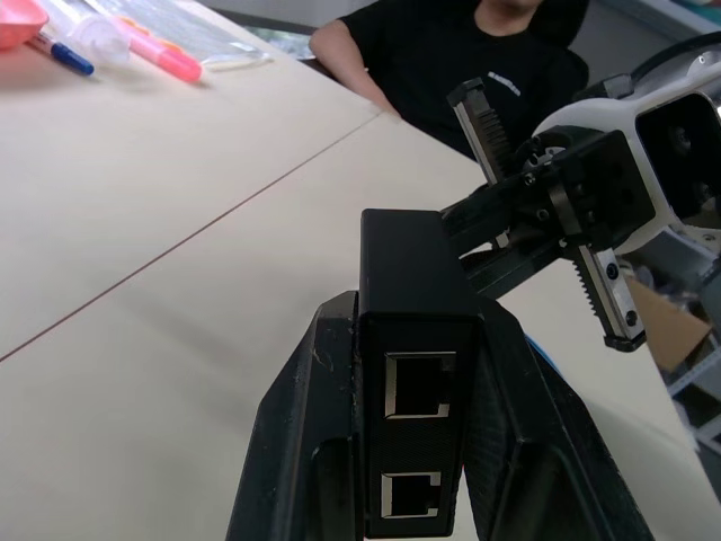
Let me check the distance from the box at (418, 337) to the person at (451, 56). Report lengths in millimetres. 981 millimeters
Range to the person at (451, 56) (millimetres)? 920 millimeters
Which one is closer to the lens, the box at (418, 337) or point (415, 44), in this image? The box at (418, 337)
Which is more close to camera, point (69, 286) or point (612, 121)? Point (612, 121)
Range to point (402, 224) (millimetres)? 103 millimeters
